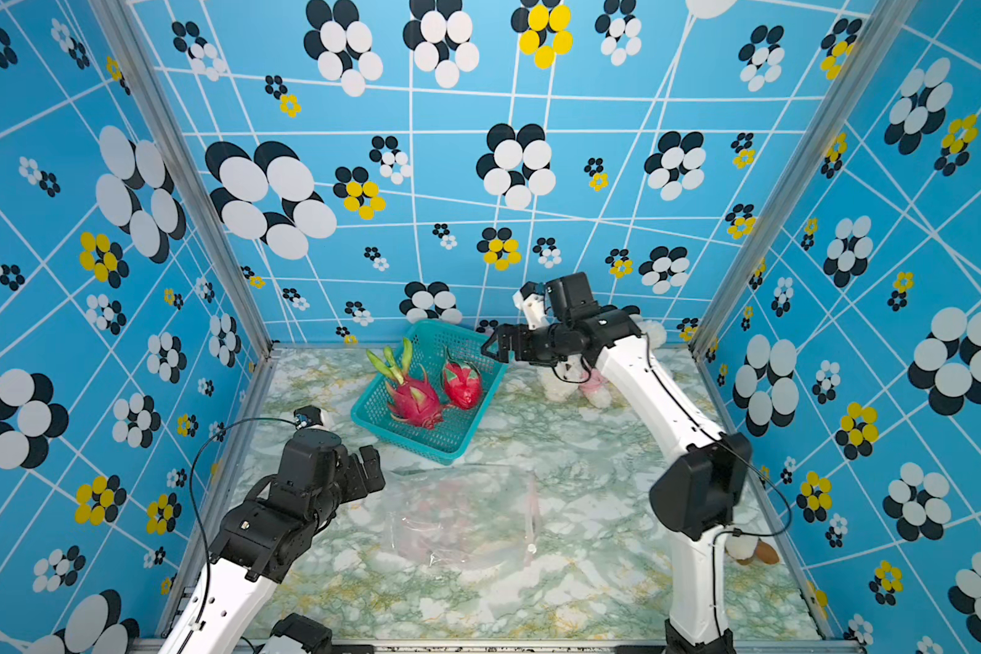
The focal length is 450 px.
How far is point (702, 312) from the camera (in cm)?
118.0
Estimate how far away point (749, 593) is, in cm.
83.0
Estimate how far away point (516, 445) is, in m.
1.039
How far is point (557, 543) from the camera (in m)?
0.890
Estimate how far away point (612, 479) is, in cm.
97.3
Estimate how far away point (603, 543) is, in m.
0.894
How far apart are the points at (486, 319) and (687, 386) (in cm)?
53.6
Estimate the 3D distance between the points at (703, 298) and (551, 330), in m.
0.618
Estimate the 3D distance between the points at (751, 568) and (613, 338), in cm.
57.5
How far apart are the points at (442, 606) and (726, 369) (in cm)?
90.5
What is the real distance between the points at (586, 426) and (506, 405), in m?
0.194
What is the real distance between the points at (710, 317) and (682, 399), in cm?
71.9
